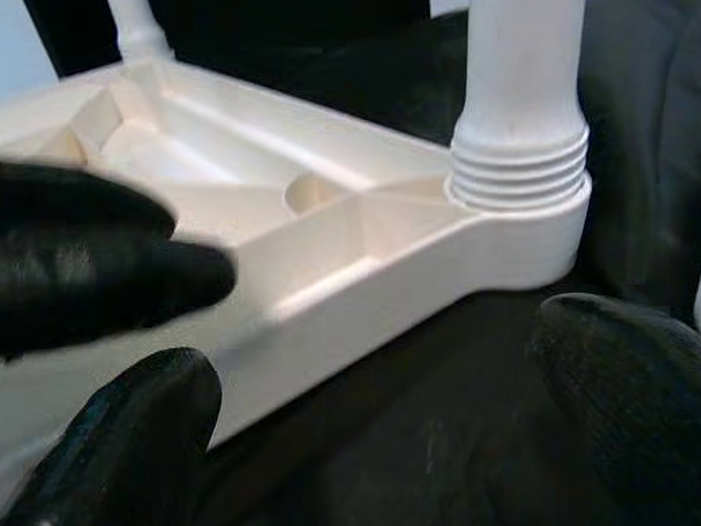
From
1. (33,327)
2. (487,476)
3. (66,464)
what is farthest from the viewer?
(487,476)

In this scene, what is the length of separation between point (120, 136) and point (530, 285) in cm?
31.1

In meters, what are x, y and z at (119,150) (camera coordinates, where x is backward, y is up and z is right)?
(-0.354, 0.074, -0.153)

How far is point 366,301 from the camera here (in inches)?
6.62

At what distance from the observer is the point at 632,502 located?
7.2 cm

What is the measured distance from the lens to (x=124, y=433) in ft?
0.218

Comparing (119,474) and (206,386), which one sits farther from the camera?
(206,386)

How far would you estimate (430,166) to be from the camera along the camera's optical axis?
210 mm

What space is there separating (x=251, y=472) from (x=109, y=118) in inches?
13.86

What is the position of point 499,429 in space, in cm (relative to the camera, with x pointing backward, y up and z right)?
(-15.2, -4.6, 4.1)

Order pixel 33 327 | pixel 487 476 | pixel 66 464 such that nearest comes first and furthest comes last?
pixel 66 464, pixel 33 327, pixel 487 476

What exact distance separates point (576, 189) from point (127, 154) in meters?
0.273

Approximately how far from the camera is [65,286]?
9.0 centimetres

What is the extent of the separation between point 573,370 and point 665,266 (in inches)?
5.13

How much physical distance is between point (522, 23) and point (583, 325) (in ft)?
0.334

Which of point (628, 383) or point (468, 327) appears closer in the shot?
point (628, 383)

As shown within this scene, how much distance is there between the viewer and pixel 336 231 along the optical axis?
19.4 centimetres

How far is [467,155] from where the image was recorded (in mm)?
178

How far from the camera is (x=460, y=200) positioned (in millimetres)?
188

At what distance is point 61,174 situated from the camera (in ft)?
0.401

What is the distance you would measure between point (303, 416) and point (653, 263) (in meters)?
0.132

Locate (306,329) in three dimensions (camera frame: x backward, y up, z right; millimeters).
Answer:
(-159, -20, -13)

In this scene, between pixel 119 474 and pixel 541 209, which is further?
pixel 541 209
